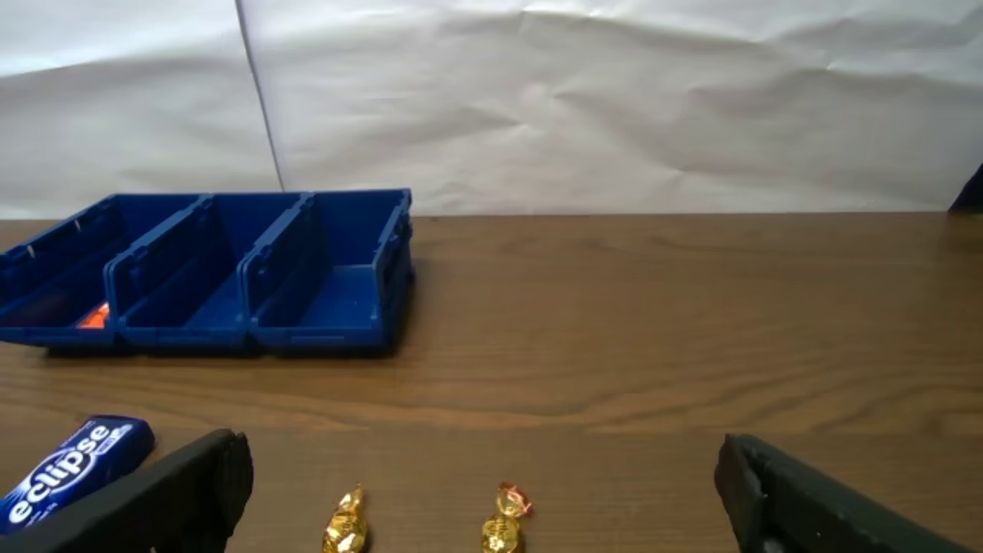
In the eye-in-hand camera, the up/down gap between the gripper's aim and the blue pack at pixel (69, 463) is 0.14 meters down.
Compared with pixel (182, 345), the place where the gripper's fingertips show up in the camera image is lower.
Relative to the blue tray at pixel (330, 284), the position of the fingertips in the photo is lower.
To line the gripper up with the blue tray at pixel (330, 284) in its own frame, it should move 0.16 meters to the left and 0.15 meters down.
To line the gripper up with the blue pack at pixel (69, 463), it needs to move 0.23 meters to the left.
